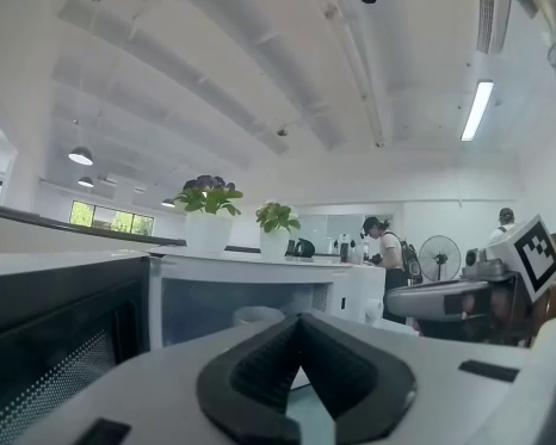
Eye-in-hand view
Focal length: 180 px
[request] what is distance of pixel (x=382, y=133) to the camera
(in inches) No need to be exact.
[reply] It's about 115 inches away.
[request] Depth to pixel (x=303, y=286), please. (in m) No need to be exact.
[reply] Depth: 0.40 metres.
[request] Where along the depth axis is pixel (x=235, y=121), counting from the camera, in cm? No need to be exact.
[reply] Pixel (x=235, y=121) sits about 347 centimetres away.
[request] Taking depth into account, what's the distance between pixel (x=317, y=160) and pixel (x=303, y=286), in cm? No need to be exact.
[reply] Somewhere around 420 centimetres.
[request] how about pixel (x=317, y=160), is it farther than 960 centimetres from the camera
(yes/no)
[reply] No
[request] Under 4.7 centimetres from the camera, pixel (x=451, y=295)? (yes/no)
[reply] No
